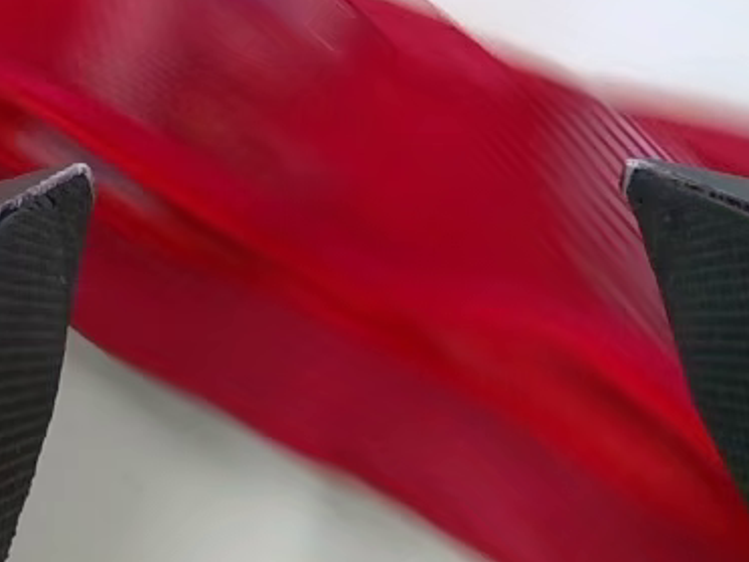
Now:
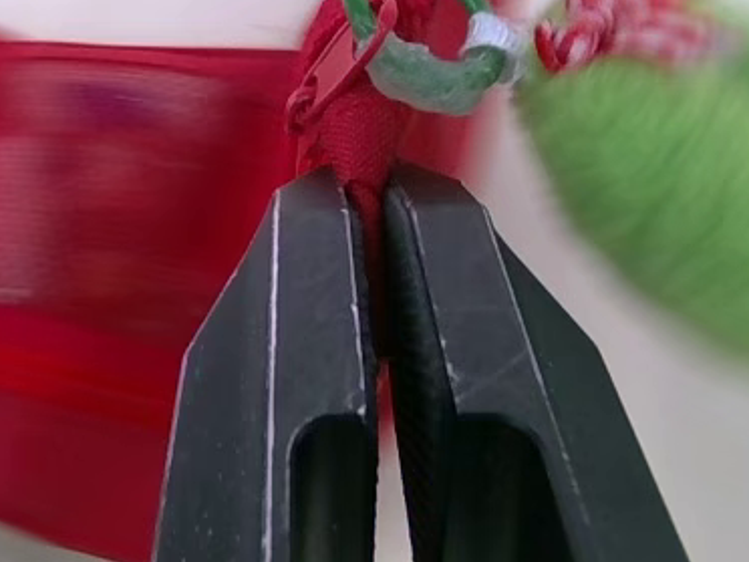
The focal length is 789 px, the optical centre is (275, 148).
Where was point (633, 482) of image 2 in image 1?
on the gripper
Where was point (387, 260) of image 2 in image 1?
on the gripper
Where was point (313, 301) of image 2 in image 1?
on the gripper
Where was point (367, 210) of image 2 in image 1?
on the gripper
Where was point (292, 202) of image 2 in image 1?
on the gripper
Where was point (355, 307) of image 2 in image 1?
on the gripper
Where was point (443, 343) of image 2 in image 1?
on the gripper
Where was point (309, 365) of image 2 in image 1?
on the gripper
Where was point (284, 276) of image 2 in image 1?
on the gripper
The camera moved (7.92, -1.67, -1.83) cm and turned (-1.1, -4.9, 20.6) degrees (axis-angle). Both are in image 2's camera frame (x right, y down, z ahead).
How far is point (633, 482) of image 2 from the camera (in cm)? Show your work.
Same point in image 1: it moves with the camera, so can't triangulate
Depth ≈ 5.6 cm
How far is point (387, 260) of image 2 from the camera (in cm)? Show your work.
Same point in image 1: it moves with the camera, so can't triangulate
Depth ≈ 7.7 cm
